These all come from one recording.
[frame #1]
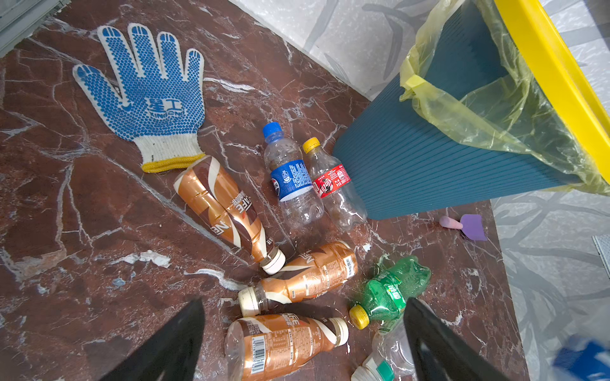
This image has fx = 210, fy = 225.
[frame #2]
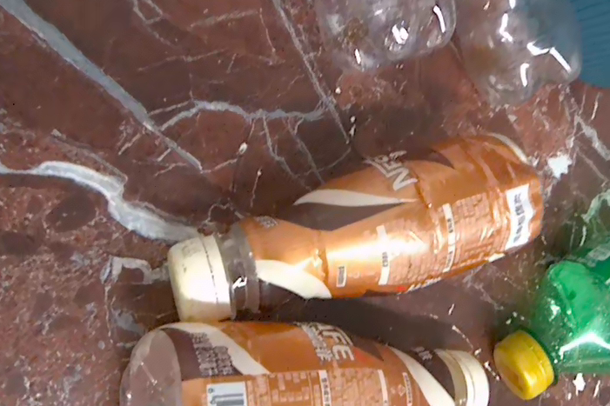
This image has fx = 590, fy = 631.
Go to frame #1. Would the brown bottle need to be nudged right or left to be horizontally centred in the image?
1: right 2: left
1
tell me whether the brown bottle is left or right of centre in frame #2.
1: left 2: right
2
